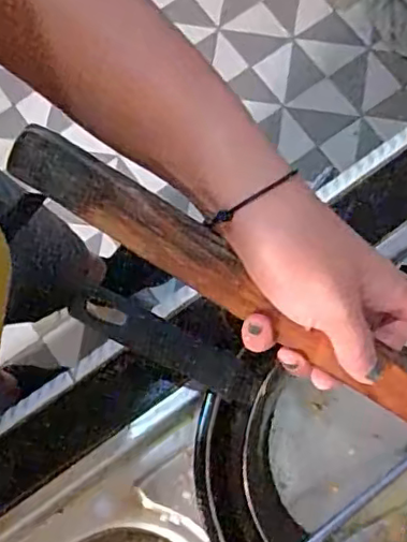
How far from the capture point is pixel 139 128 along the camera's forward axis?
306mm

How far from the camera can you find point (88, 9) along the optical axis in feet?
0.971

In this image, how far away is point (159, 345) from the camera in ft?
1.796

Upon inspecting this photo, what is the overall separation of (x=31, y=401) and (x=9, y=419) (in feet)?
0.079

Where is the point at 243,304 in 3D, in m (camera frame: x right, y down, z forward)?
(0.020, 0.018, 0.326)

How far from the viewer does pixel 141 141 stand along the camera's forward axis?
0.311 metres

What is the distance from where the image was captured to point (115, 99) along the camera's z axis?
0.300 meters

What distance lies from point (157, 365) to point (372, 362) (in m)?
0.251

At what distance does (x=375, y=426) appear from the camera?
533 millimetres

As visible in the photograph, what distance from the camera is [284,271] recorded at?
0.294 meters

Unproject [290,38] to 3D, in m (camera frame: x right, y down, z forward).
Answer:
(0.212, -0.570, 1.657)

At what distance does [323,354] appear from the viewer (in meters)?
0.345

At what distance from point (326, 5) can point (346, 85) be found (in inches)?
9.37

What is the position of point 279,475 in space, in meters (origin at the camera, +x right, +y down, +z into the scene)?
(0.063, 0.171, 0.513)

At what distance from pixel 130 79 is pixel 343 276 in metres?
0.133

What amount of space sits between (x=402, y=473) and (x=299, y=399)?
0.368 ft

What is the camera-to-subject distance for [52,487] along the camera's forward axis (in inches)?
20.02

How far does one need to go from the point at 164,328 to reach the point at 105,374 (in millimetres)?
66
